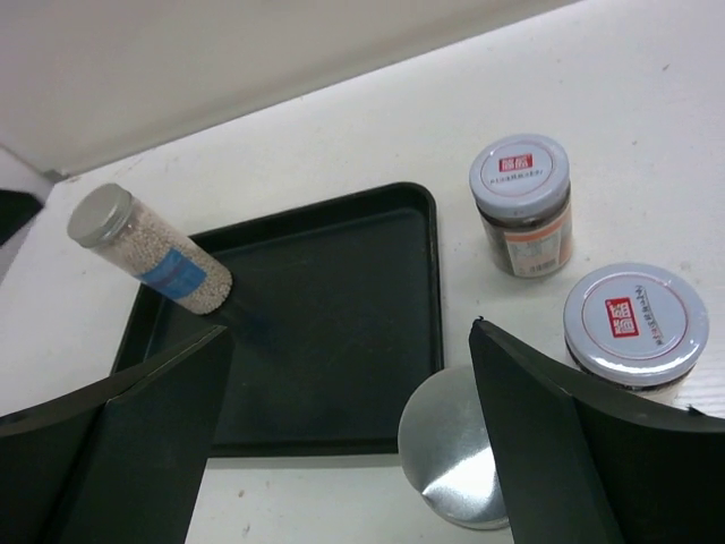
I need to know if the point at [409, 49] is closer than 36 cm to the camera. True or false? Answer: False
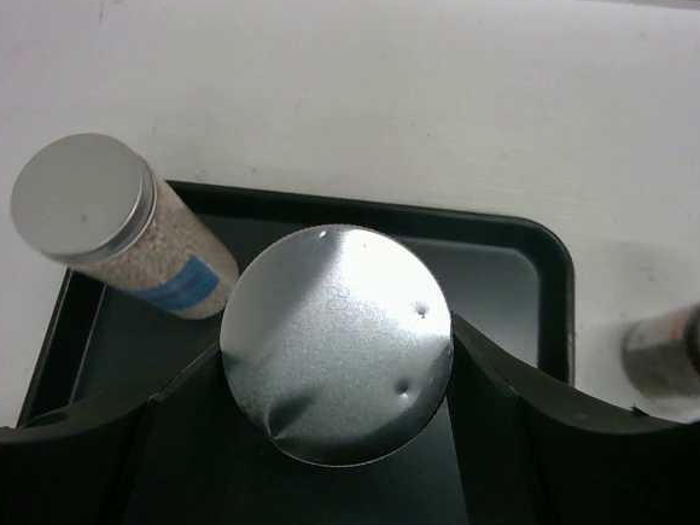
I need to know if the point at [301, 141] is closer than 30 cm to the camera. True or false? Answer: False
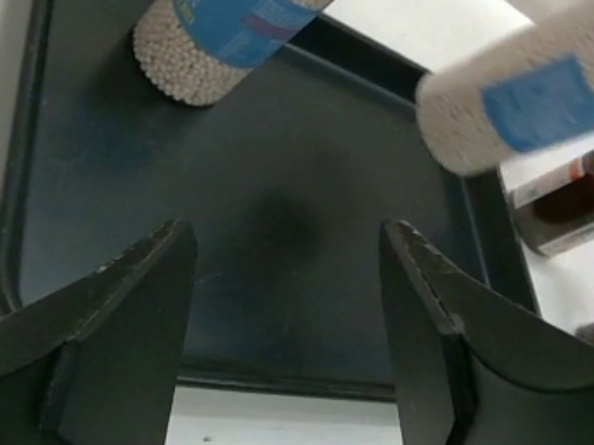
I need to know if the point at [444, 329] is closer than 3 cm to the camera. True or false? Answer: False
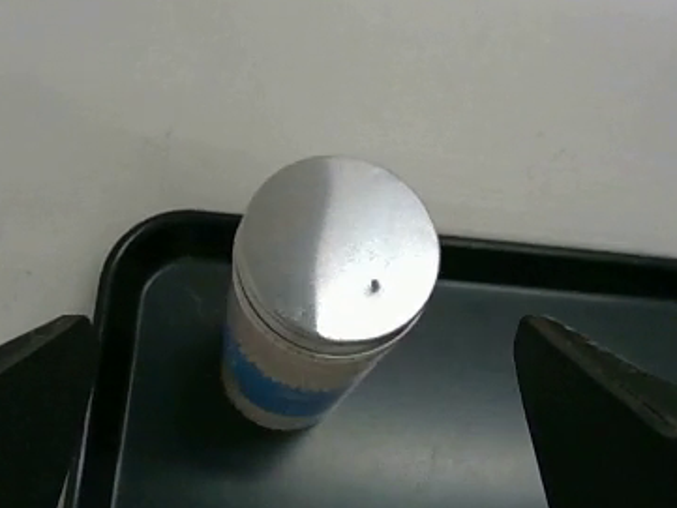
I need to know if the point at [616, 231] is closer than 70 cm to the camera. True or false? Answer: True
